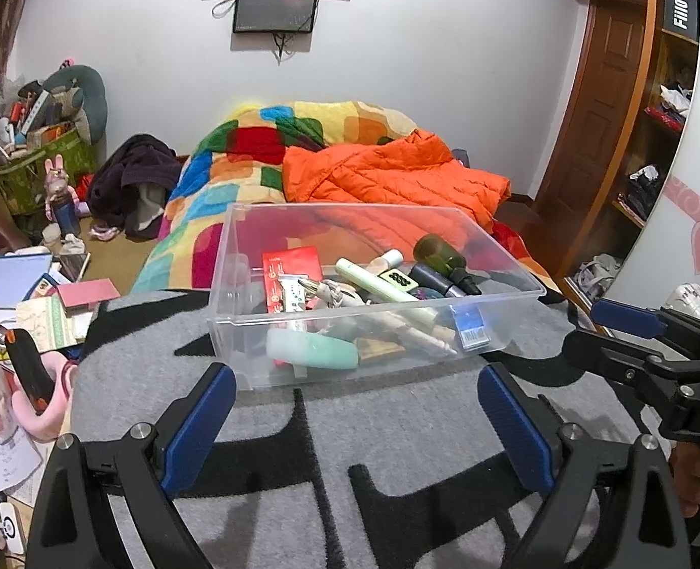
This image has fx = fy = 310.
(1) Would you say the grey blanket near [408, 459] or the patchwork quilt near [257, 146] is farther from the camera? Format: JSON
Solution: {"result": "patchwork quilt"}
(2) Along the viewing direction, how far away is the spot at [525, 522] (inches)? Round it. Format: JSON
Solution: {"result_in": 5}
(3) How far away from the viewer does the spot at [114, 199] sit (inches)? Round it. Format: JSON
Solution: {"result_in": 27}
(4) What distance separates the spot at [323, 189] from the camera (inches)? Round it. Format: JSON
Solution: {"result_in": 23}
